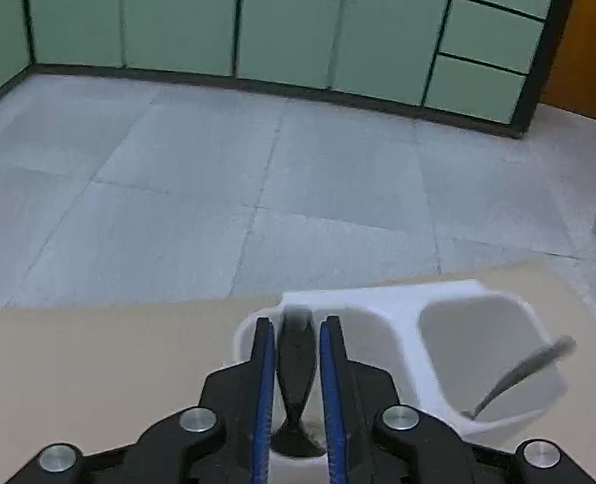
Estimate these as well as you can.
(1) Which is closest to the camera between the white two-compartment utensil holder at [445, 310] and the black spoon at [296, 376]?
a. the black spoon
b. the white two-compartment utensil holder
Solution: a
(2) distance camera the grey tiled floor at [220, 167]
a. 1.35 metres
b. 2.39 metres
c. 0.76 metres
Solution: a
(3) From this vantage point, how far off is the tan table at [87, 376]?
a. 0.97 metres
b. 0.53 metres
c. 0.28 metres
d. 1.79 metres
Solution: c
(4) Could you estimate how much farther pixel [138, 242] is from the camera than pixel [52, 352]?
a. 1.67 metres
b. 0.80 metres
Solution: b
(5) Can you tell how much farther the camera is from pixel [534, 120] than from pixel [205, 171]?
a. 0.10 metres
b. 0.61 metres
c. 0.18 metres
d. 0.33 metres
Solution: b
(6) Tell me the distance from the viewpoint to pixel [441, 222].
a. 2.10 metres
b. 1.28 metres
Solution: b
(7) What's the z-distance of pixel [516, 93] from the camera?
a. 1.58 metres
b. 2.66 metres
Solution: a
